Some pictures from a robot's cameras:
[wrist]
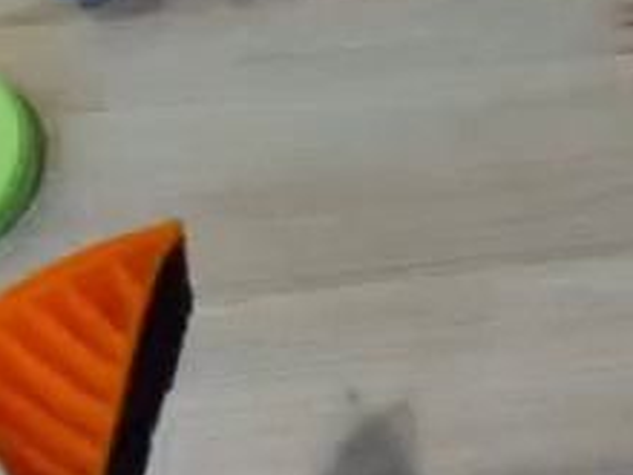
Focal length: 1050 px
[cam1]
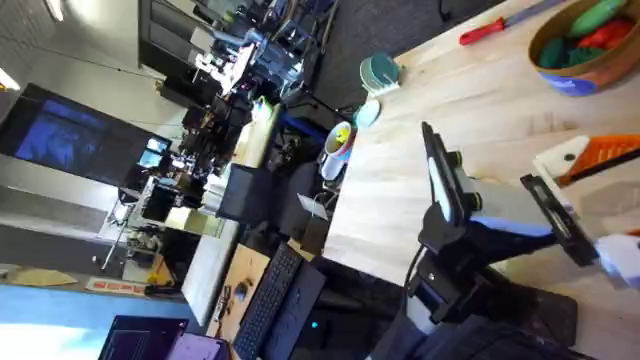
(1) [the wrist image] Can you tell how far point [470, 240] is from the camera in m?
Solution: ~0.430 m
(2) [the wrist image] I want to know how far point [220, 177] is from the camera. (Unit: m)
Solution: ~0.450 m
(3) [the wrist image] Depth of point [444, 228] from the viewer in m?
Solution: ~0.433 m
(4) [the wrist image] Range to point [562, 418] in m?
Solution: ~0.403 m
